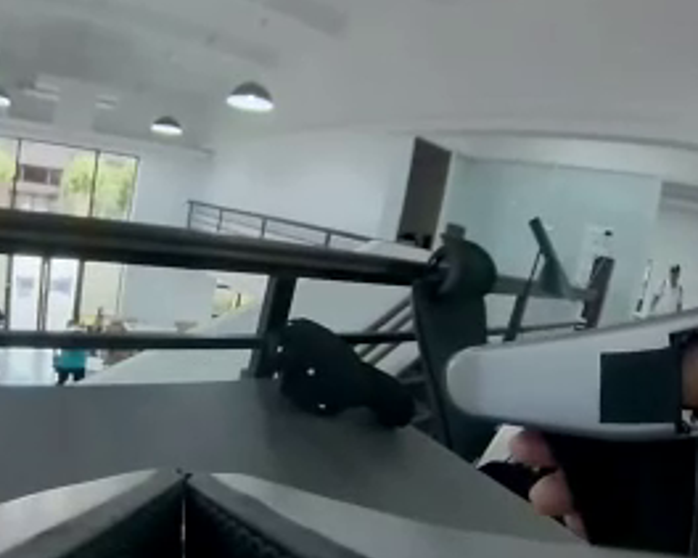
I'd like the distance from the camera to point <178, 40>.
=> 4.72 meters
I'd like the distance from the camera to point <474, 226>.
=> 6.11 meters
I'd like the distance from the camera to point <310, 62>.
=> 5.39 meters
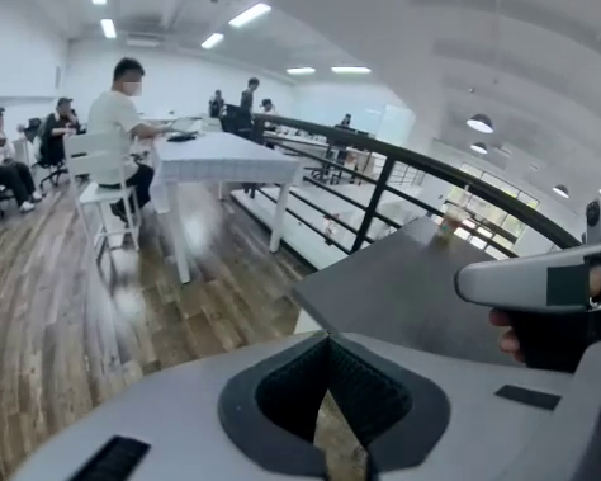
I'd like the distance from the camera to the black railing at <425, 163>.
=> 0.79 meters
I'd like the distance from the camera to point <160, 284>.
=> 1.07 meters
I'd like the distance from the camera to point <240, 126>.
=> 2.25 meters
